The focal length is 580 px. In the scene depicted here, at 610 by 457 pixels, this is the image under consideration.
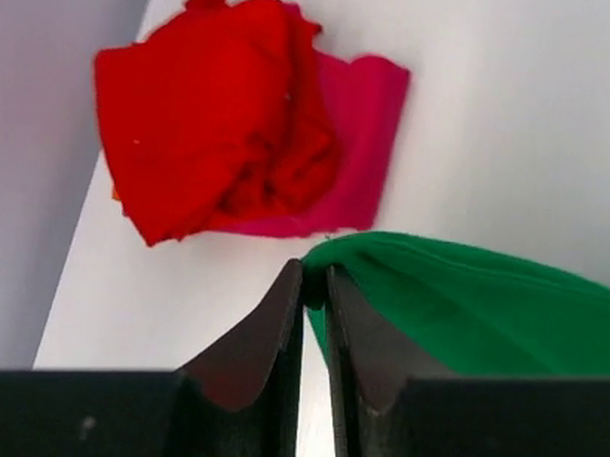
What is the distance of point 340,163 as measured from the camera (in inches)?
18.96

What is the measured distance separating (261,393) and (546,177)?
0.441 meters

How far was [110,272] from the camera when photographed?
611 millimetres

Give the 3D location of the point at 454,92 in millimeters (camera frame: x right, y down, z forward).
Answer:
(132, -120, 504)

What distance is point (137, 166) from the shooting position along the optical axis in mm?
510

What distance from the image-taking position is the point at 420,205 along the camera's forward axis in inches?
19.53

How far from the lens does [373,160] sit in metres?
0.490

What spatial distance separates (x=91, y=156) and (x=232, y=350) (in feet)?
2.096

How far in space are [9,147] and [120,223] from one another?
0.430 feet

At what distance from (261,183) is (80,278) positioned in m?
0.267

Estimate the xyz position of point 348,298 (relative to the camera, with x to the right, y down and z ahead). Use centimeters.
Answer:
(0.9, 1.4, 11.7)

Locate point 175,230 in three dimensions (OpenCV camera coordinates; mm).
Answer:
(-115, 2, 526)

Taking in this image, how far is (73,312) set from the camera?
62.0cm

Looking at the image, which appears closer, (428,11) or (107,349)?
(428,11)

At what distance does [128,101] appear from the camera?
1.712 ft

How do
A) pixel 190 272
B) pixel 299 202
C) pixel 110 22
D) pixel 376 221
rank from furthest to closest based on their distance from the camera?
pixel 110 22, pixel 190 272, pixel 376 221, pixel 299 202

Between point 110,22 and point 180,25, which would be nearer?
point 180,25

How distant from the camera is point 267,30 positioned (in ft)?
1.576

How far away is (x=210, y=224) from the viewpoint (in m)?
0.528

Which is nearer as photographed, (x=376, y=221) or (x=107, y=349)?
(x=376, y=221)

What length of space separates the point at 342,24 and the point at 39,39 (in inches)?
12.09

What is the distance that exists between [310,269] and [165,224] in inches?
15.24

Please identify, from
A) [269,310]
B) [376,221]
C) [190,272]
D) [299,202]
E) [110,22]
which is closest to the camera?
[269,310]
